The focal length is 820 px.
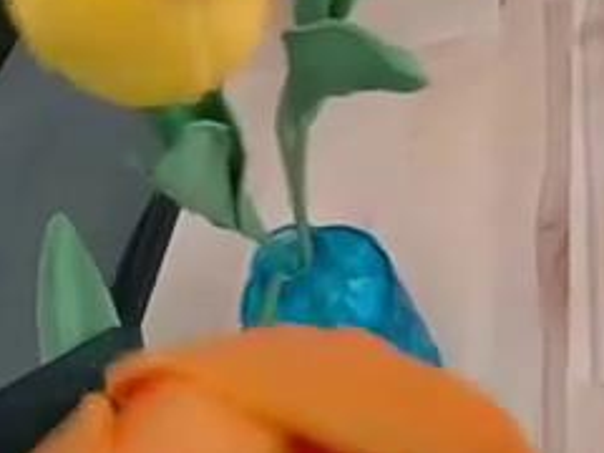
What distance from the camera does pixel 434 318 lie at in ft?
1.274

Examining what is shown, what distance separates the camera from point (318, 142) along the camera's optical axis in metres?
0.491

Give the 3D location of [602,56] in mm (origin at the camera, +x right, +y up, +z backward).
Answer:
(167, 94, -445)

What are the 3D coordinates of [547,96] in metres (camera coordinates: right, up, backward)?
(0.136, 0.071, -0.443)

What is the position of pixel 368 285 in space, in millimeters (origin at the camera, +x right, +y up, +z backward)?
(26, -22, -310)

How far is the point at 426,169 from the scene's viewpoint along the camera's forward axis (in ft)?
1.462

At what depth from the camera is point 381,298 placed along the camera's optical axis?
0.310 metres

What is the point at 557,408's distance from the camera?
34.0cm

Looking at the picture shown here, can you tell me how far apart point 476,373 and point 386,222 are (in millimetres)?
104

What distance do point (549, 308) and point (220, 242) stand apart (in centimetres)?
19.3

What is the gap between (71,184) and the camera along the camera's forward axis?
195.7cm

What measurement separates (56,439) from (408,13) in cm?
48.9

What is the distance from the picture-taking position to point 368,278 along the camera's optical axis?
1.022 ft

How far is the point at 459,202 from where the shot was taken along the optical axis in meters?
0.424

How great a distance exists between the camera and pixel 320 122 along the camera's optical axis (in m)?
0.501
